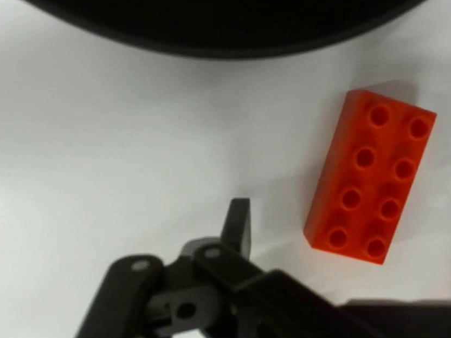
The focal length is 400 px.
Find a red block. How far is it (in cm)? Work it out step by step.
Pixel: (384, 126)
Endpoints: (342, 254), (393, 99)
Apparent size = sqrt((393 - 342)^2 + (254 - 99)^2) = 163 px
Physical size: about 6.2 cm
Depth = focal length * physical size / apparent size = 400 * 6.2 / 163 = 15.2 cm
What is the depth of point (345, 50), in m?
0.16
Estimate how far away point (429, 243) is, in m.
0.18
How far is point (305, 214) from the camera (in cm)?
17.3
